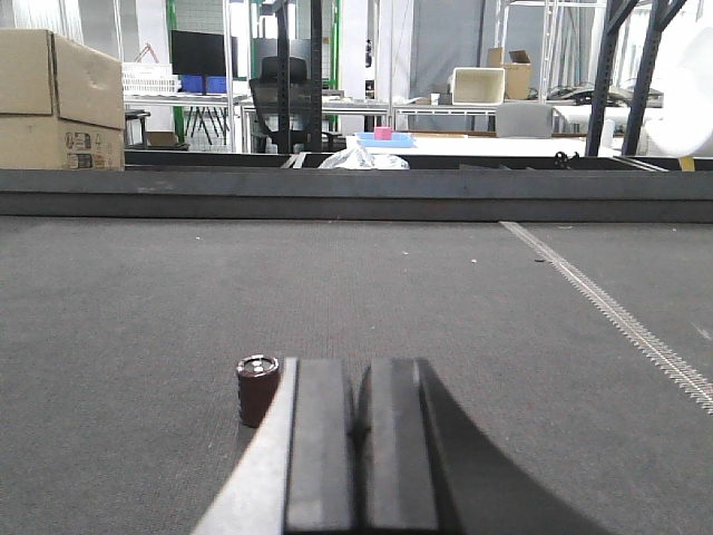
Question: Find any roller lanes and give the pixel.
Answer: Not in the image

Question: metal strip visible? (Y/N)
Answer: Y

